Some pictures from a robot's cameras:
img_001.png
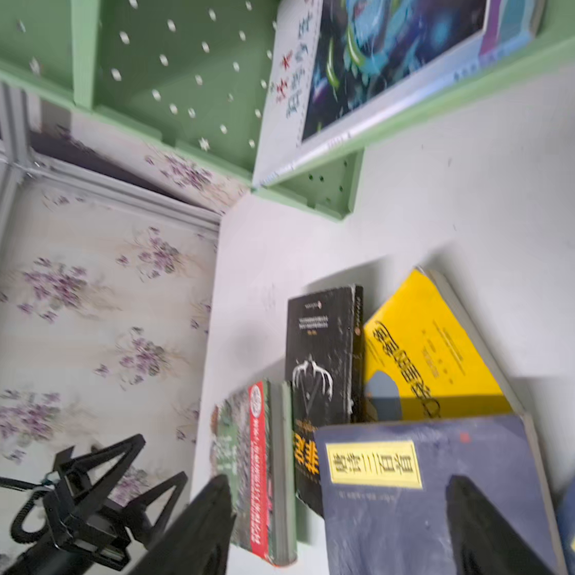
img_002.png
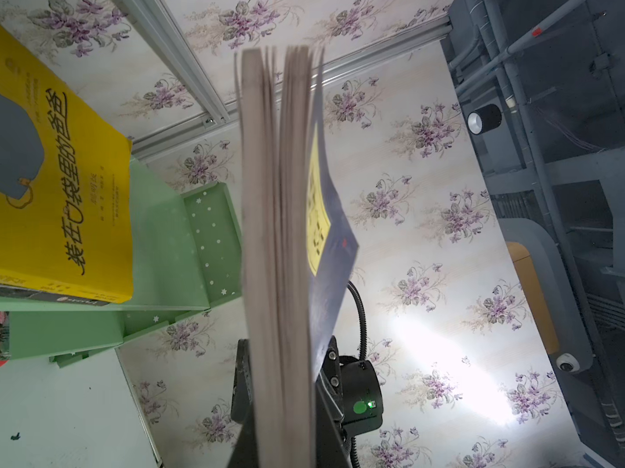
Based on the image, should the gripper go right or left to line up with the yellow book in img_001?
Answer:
right
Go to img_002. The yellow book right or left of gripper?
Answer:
left
